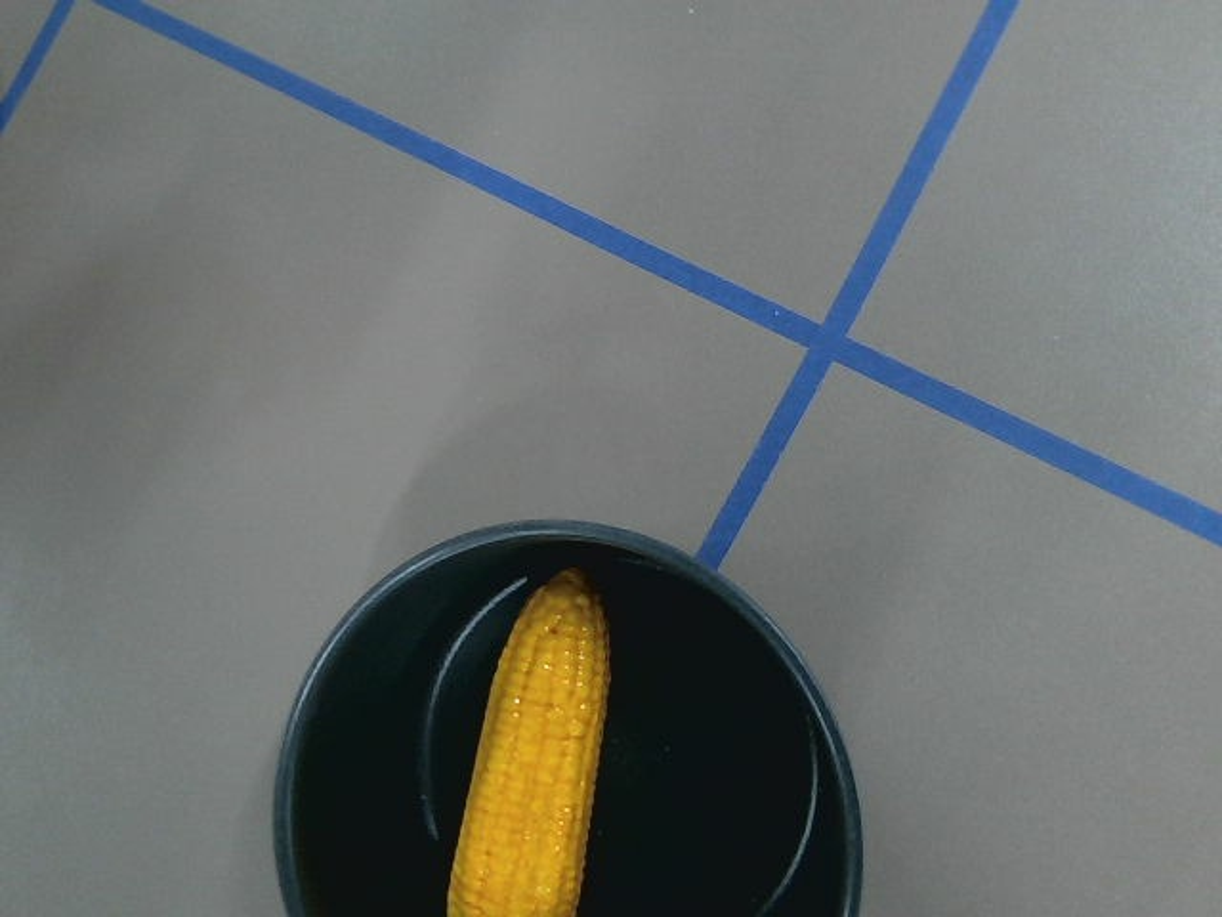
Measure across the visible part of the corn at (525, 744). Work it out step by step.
True span: about 4.1 cm
Edges: (479, 738), (598, 754)
Apparent span = sqrt((598 - 479)^2 + (754 - 738)^2) = 120 px
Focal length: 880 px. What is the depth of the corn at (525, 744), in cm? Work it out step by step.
Depth = focal length * true span / apparent span = 880 * 4.1 / 120 = 30.1 cm
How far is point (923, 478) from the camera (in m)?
0.321
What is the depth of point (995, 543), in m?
0.313
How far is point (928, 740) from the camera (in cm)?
31.1
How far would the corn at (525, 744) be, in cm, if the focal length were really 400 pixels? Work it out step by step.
Depth = focal length * true span / apparent span = 400 * 4.1 / 120 = 13.7 cm
